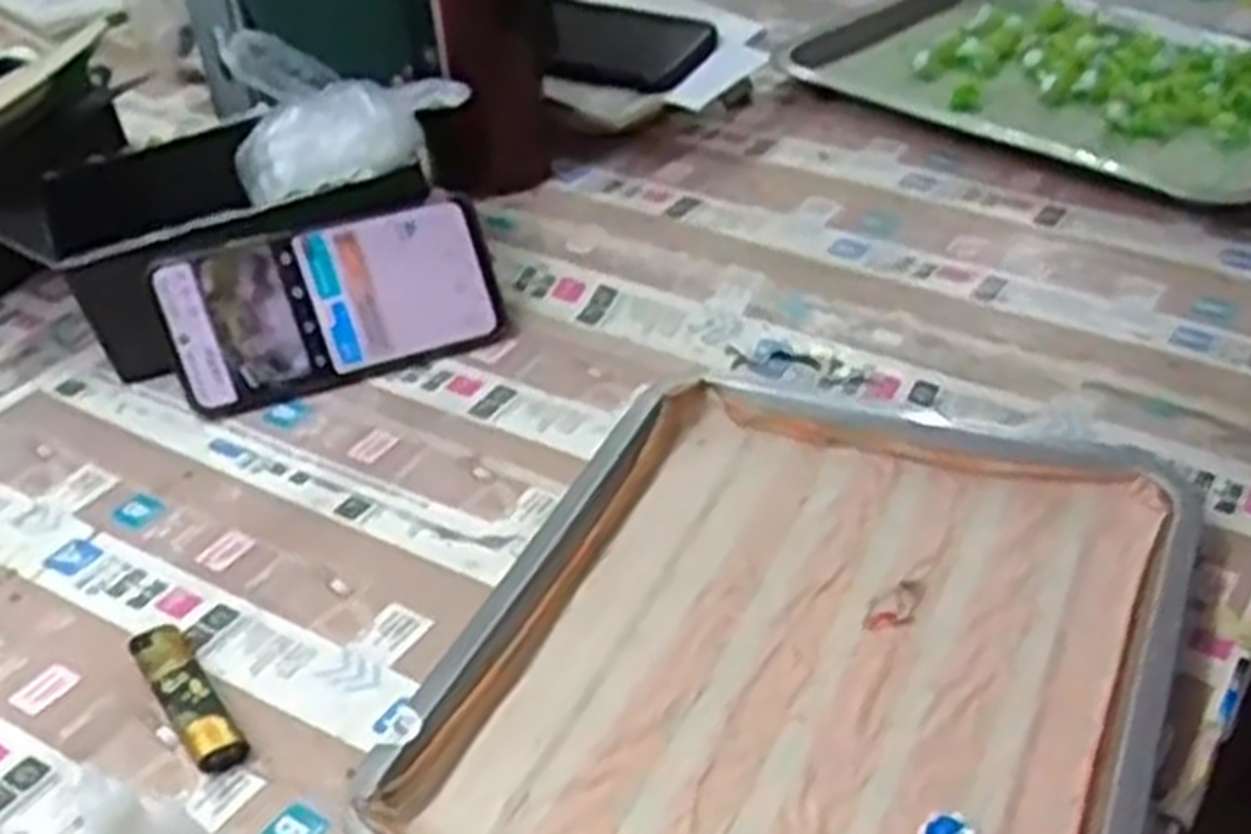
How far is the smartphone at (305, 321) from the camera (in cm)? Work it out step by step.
Edge pixels: (169, 343), (489, 257)
Real span across the view ≈ 16.4 cm
Apparent span = √((489 - 169)² + (343 - 257)²) = 331 px
Focal length ≈ 1280 px
Depth = focal length × real span / apparent span = 1280 × 16.4 / 331 = 63.4 cm
